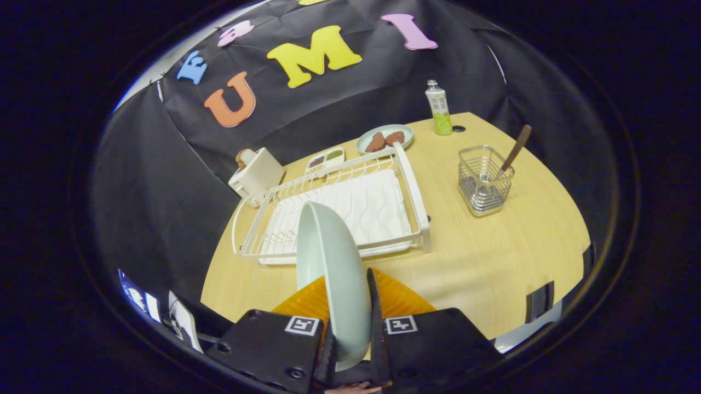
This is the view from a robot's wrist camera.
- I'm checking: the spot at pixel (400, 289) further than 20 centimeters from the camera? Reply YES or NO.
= NO
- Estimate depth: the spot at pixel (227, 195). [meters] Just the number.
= 0.921
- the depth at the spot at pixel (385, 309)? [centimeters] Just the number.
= 8.2
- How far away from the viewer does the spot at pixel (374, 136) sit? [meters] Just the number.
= 0.633
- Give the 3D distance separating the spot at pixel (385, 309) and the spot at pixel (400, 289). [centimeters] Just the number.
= 2.6
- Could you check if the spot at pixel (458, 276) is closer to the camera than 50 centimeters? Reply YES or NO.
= YES
